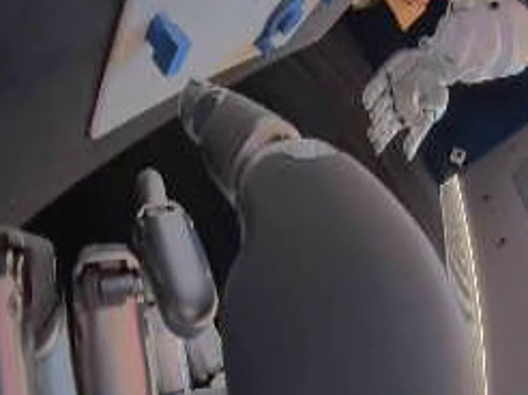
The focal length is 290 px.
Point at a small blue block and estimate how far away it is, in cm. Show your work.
Pixel: (170, 46)
Opposite edges: (153, 57), (182, 28)
Size in the image = sqrt((182 - 153)**2 + (57 - 28)**2) = 41 px
True size ~ 2.1 cm
Distance = focal length * true size / size in the image = 290 * 2.1 / 41 = 14.9 cm
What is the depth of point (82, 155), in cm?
21.9
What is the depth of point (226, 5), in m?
0.201
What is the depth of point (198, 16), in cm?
18.3
